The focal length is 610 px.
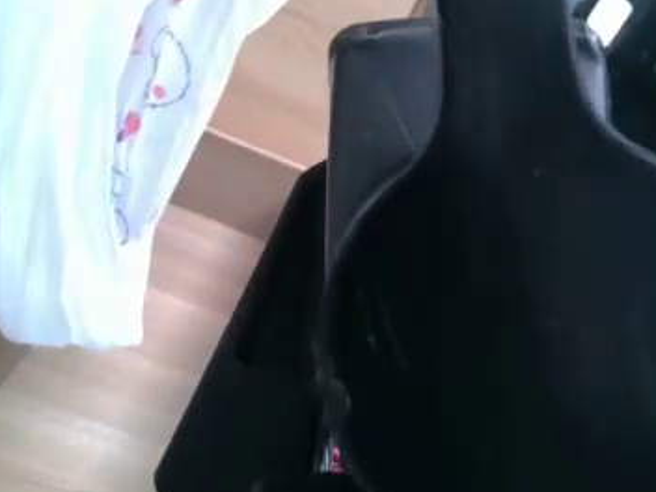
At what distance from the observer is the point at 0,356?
1.883 ft

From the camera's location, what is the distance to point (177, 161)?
560 millimetres

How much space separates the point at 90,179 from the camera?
0.409m

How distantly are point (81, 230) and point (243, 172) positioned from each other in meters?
0.454

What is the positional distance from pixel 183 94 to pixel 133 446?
1.050 ft

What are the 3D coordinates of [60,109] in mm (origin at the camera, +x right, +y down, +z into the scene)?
(-160, -83, 377)

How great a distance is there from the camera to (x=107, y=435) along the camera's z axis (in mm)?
578

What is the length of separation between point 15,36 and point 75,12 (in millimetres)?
35

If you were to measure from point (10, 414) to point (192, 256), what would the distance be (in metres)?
0.285

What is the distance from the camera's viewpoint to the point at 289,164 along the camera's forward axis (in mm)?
859

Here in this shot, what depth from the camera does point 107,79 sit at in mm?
371

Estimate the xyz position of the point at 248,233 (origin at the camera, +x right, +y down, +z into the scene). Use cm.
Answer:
(-10.8, -1.8, 86.8)

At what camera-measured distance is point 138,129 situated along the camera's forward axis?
543 mm

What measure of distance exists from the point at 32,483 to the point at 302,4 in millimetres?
591

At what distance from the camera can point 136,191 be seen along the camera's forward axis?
569 mm

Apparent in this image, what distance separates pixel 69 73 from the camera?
0.370 m

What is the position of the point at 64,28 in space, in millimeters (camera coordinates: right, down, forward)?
(-152, -127, 361)
